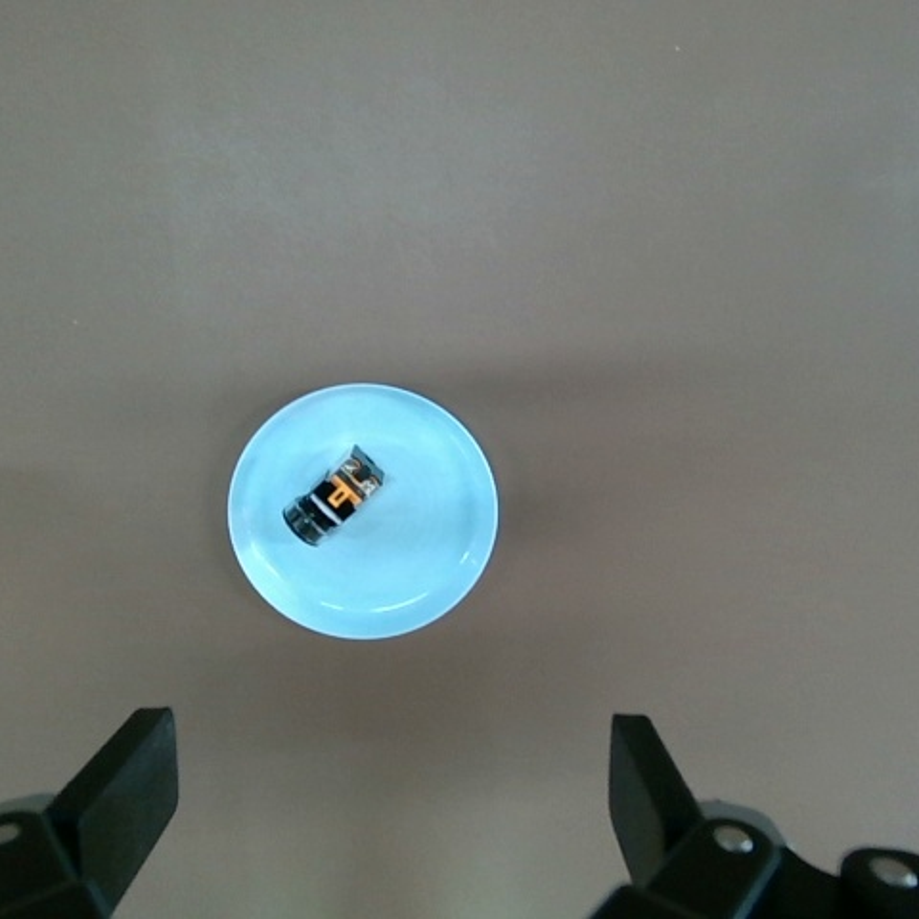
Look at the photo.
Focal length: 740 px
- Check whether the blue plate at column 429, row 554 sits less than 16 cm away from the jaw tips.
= No.
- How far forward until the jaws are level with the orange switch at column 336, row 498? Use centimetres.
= 32.6
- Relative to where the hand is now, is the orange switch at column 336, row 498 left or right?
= left
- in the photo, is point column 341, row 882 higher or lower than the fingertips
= Lower.
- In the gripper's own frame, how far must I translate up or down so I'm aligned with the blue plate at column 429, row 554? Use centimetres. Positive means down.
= 5.0
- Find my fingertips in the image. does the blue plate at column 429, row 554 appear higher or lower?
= Higher.
